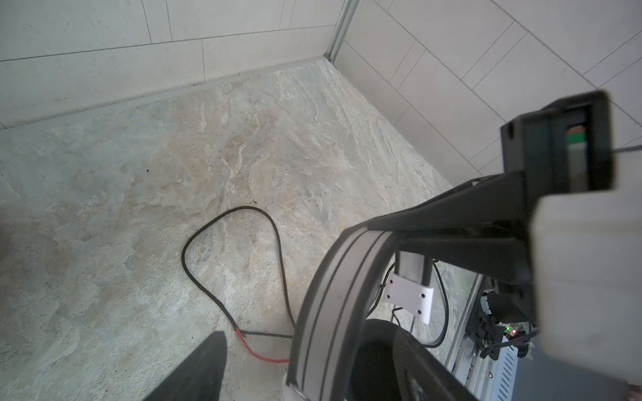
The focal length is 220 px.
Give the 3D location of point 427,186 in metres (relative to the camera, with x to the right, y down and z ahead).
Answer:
(0.327, -0.066, 0.622)

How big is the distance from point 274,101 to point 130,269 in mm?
440

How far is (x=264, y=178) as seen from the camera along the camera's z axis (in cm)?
44.6

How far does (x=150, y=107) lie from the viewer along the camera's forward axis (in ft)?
1.396

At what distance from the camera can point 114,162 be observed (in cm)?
35.9

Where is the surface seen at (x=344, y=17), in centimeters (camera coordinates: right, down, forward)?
(10.6, -56.0, 68.7)

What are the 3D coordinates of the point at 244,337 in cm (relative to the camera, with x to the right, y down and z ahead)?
(-9.3, 16.4, 31.6)

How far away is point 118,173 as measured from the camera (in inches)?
13.95

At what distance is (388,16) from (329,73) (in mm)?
203

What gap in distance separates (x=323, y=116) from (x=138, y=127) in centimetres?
40.4

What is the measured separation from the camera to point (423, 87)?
2.141 ft

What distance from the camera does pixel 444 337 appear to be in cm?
42.9

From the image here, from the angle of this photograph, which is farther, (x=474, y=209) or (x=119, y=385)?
(x=119, y=385)

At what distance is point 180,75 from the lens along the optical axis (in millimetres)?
475

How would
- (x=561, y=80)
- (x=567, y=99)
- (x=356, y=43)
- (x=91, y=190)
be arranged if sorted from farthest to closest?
(x=356, y=43) → (x=561, y=80) → (x=91, y=190) → (x=567, y=99)

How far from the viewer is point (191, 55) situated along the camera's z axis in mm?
466

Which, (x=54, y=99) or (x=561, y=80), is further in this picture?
(x=561, y=80)

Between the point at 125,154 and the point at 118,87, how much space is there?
140mm

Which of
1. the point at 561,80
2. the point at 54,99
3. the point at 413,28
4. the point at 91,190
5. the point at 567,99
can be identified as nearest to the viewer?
the point at 567,99

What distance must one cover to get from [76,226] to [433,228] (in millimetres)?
427

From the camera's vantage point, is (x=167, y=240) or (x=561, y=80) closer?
(x=167, y=240)

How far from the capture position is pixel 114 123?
388 millimetres

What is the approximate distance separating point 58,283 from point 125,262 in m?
0.067
